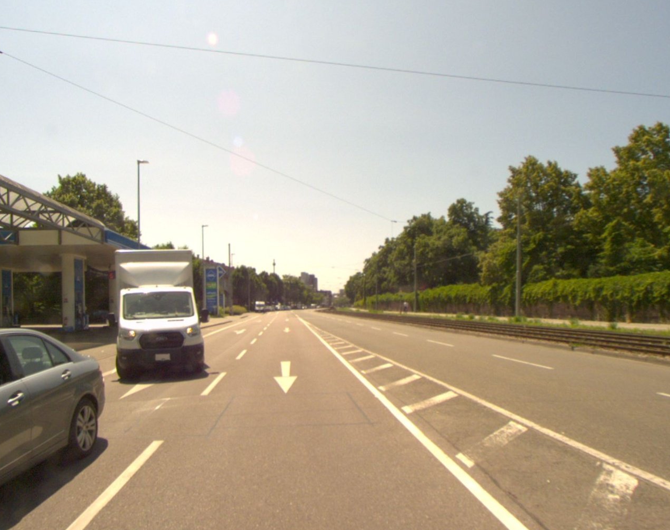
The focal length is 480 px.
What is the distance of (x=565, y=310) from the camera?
1510 inches

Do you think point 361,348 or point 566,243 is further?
point 566,243

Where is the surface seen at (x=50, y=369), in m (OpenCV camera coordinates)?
(-2.88, 1.05, 4.44)

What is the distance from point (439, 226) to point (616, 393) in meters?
68.3

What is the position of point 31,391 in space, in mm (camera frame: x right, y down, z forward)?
(-2747, 1135, 3934)

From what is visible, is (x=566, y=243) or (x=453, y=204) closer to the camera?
(x=566, y=243)

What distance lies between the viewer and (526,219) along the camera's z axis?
4945 cm

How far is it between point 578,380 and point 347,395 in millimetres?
5158

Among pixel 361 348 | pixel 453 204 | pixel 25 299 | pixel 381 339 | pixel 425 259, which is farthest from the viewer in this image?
pixel 453 204

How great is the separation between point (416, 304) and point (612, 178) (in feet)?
117

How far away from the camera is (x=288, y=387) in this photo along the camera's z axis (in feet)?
31.0

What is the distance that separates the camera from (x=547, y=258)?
44660 mm

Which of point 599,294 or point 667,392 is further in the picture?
point 599,294

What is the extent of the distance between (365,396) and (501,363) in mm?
6100

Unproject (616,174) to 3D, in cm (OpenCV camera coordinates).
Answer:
(2250, -707, 4311)

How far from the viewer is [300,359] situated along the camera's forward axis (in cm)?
1432

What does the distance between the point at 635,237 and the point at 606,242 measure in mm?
7766

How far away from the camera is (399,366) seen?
12.3 m

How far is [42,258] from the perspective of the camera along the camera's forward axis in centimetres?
2904

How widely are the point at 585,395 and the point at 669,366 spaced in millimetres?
5125

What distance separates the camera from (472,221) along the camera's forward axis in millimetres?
80702

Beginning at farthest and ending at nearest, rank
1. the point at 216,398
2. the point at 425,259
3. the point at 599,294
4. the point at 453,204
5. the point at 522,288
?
the point at 453,204
the point at 425,259
the point at 522,288
the point at 599,294
the point at 216,398

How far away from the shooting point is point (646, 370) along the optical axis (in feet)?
39.7
